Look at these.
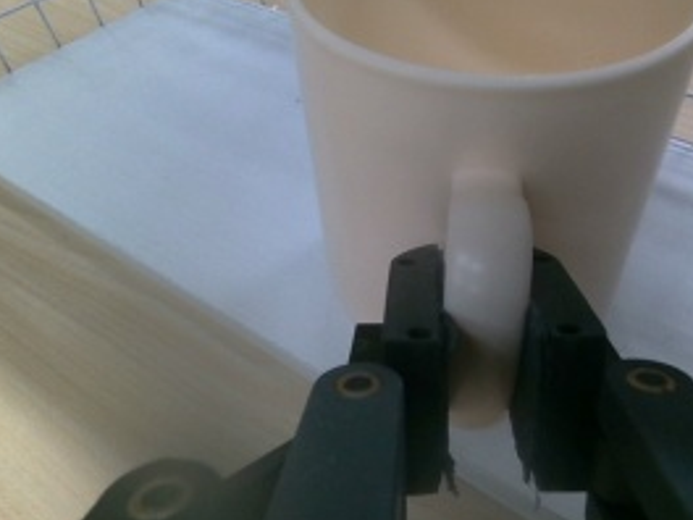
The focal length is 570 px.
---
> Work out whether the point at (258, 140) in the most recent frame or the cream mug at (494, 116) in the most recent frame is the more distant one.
The point at (258, 140) in the most recent frame
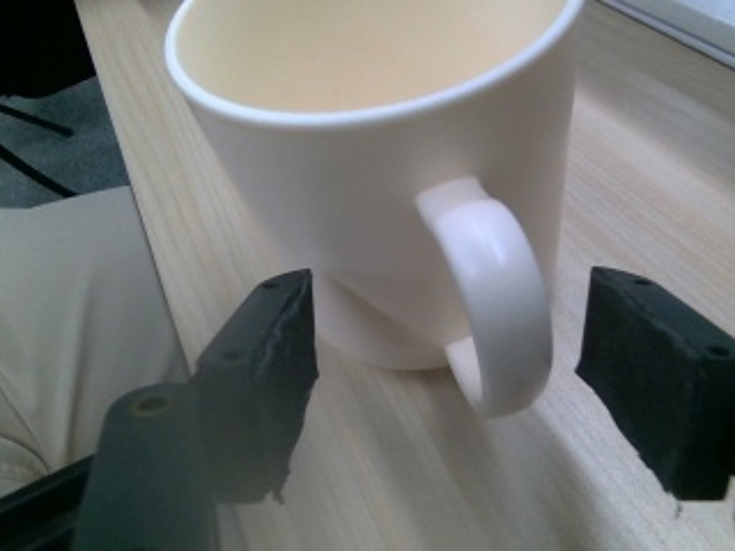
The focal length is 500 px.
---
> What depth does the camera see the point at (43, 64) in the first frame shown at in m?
0.290 m
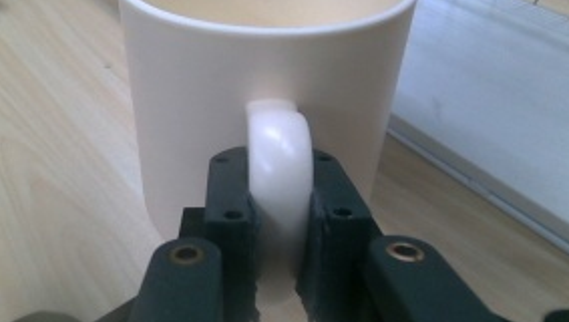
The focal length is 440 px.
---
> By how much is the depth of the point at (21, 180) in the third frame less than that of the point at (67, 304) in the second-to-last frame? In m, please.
0.071 m
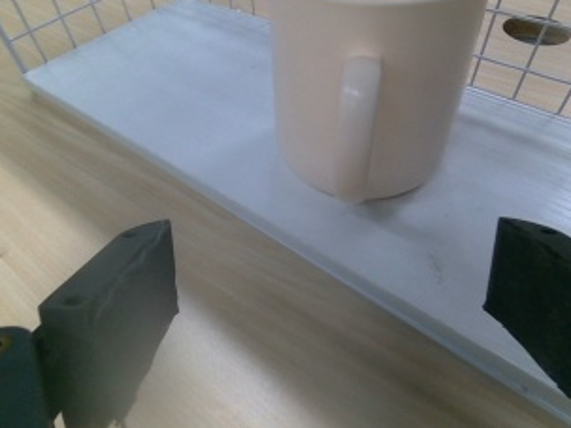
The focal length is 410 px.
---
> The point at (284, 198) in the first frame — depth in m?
0.206 m
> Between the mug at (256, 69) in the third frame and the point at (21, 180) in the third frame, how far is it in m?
0.186 m
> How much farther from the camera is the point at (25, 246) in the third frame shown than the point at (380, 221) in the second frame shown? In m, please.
0.097 m
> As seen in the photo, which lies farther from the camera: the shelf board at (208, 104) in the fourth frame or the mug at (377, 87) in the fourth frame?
The shelf board
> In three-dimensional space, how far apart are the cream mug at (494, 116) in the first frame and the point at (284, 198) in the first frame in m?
0.130 m
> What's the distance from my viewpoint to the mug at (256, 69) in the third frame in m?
0.090 m
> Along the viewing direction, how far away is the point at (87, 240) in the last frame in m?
0.206 m
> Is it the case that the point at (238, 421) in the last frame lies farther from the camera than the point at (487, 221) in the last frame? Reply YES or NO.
NO
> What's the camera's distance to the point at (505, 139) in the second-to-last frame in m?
0.229 m
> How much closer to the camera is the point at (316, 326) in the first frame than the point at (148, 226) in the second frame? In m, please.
0.038 m
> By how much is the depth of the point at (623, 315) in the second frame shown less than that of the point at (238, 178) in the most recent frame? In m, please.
0.124 m
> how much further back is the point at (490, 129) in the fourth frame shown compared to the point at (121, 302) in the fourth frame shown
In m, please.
0.146 m
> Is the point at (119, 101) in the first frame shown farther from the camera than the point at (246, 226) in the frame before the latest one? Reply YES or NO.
YES
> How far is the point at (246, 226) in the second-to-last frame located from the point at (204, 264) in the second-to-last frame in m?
0.011 m
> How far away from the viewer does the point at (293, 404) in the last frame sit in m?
0.149 m
